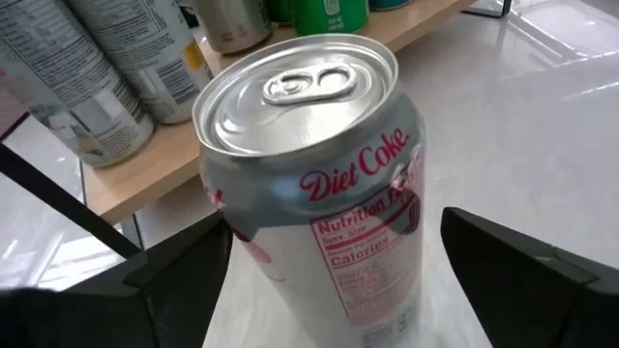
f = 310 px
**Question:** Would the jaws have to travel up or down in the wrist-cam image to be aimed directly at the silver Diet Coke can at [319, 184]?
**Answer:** up

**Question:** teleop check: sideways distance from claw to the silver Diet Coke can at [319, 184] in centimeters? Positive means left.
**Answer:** +0.8

